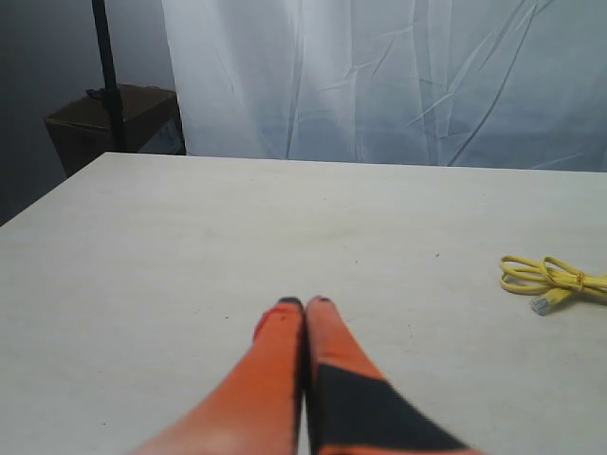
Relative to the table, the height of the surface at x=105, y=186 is 0.00 m.
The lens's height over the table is 0.28 m.
